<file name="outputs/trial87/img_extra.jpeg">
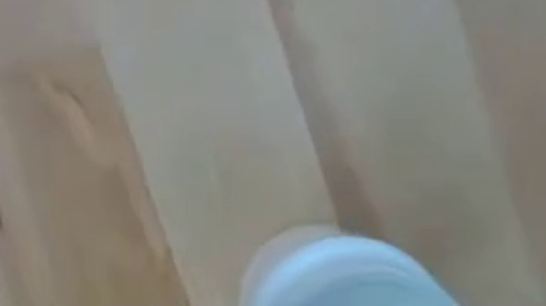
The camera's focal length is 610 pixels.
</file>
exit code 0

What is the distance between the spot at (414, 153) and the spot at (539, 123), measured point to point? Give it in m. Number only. 0.035
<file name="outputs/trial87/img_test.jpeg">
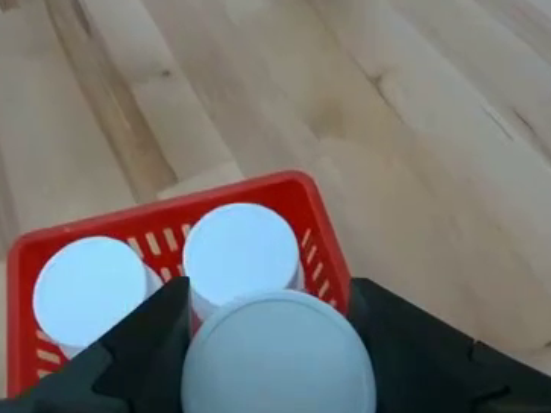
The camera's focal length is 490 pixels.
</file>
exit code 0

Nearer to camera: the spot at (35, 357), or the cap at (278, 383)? cap at (278, 383)
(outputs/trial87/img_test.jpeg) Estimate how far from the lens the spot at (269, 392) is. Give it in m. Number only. 0.087
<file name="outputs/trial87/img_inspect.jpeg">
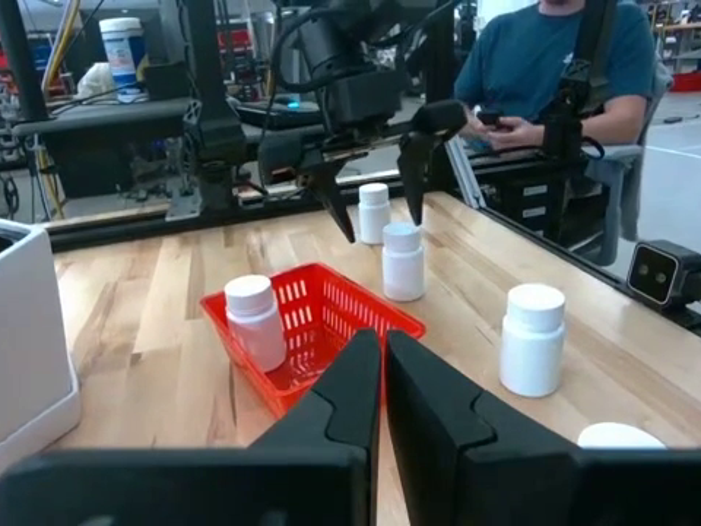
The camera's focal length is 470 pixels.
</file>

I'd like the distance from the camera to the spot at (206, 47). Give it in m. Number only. 0.604
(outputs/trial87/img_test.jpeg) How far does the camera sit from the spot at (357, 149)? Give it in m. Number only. 0.257
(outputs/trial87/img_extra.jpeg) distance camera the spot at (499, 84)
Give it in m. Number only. 0.164
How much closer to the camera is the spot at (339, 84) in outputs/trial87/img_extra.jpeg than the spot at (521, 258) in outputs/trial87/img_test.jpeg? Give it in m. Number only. 0.067
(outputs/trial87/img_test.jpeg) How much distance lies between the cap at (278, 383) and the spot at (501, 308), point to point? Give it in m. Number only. 0.160
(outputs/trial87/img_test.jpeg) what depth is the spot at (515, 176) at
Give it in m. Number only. 0.249
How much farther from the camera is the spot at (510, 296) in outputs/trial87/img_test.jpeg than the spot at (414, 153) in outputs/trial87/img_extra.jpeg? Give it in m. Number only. 0.058
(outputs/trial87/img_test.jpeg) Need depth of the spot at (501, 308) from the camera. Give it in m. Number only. 0.217
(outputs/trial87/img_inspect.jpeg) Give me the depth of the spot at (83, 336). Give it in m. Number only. 0.460
